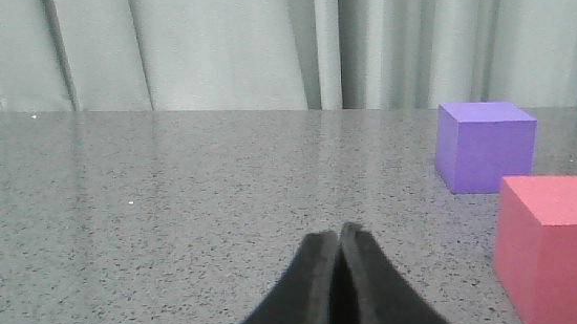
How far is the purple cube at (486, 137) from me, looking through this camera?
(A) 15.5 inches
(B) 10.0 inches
(A) 15.5 inches
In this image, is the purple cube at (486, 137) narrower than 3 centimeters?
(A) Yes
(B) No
(B) No
